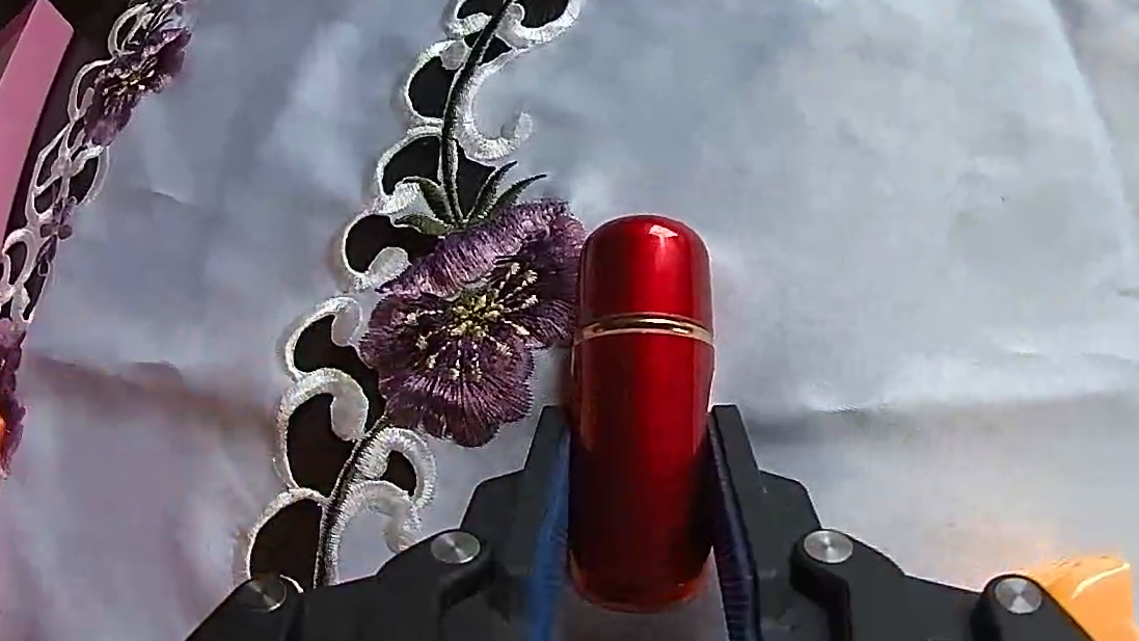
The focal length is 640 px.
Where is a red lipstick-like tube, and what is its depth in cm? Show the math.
Pixel: (644, 372)
Opposite edges: (565, 412), (709, 415)
Apparent size = √((709 - 565)² + (415 - 412)²) = 144 px
Real size ≈ 2.5 cm
Depth = focal length × real size / apparent size = 640 × 2.5 / 144 = 11.1 cm
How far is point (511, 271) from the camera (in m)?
0.14
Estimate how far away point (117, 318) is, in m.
0.14
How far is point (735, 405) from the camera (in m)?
0.11
